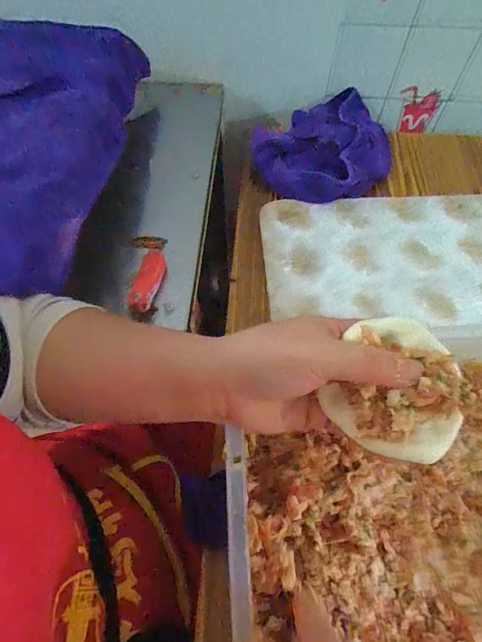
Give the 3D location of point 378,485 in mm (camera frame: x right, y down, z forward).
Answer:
(105, 125, 274)

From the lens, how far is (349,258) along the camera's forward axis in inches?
18.41

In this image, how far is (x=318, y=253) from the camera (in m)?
0.474

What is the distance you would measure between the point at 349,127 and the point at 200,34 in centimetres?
23.1

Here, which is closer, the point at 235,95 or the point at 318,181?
the point at 318,181

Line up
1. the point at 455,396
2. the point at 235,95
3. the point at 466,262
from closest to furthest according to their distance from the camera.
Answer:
the point at 455,396
the point at 466,262
the point at 235,95

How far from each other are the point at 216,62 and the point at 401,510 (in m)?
0.558

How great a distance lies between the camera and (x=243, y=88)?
595mm

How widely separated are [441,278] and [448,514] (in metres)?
0.291

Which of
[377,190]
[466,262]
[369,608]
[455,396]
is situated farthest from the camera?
[377,190]

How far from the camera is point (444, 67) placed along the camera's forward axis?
559 millimetres

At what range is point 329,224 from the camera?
49.1 centimetres

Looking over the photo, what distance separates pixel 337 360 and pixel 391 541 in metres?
0.157

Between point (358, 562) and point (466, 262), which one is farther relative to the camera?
point (466, 262)

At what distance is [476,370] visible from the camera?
0.327 metres

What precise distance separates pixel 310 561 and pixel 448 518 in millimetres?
113

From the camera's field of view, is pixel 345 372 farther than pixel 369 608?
No

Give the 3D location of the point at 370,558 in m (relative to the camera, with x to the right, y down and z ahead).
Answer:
(0.088, 0.162, 0.245)

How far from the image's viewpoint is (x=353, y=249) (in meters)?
0.472

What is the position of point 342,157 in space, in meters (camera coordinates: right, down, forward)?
(0.139, -0.224, 0.494)

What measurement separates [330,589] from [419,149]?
2.050 feet

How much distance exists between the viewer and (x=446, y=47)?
53.4 centimetres

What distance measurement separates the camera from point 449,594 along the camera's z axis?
0.821ft
